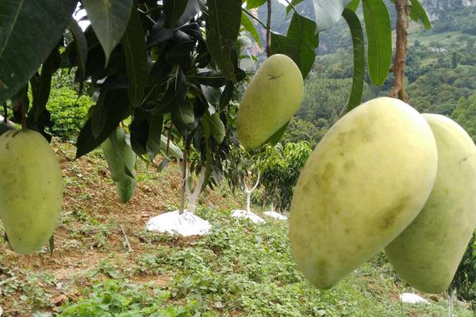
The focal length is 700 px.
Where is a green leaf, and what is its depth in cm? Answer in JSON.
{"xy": [357, 59], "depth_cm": 111.1}
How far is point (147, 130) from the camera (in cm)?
118.6
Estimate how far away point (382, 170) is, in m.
1.001
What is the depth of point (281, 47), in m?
1.148
